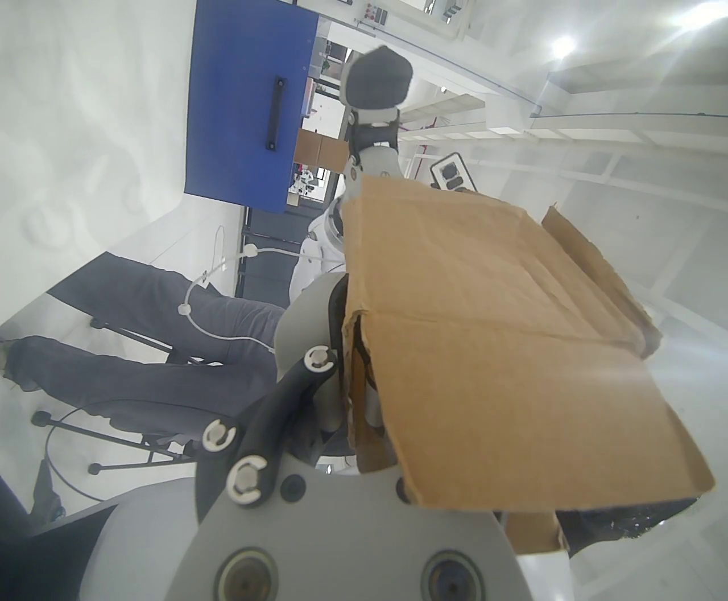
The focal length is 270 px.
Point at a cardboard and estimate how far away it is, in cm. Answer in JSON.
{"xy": [314, 149], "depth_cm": 71.4}
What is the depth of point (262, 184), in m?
0.616
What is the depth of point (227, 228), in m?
3.954
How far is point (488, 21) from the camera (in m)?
4.793
